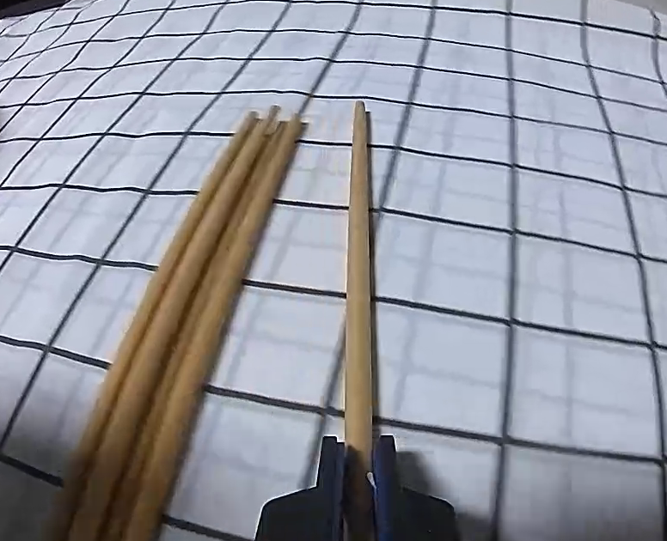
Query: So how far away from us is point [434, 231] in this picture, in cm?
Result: 17.6 centimeters
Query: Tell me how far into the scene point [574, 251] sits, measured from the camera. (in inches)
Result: 6.6 inches
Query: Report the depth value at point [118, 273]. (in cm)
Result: 17.3 centimeters
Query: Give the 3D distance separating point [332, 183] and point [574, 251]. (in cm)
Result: 9.0 centimeters
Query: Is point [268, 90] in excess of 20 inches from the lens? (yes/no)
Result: No
